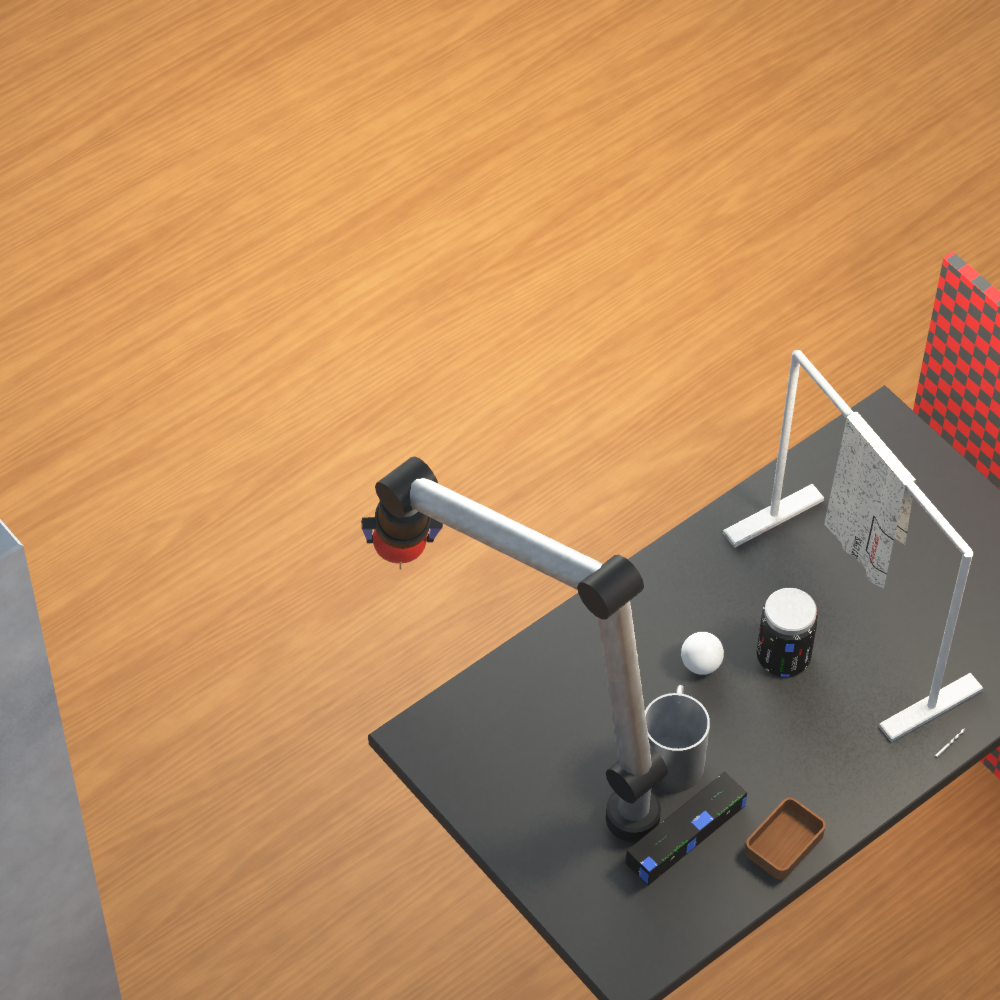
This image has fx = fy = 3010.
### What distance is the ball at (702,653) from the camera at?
4.23 metres

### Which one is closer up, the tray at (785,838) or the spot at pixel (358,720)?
The tray at (785,838)

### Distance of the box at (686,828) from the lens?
4.09 metres

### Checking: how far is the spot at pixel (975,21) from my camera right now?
6.20 metres

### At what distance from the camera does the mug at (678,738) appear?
4.21 metres

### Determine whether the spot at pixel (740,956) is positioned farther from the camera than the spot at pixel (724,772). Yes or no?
Yes

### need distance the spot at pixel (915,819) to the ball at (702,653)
1.04 metres

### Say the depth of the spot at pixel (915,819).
5.12 metres

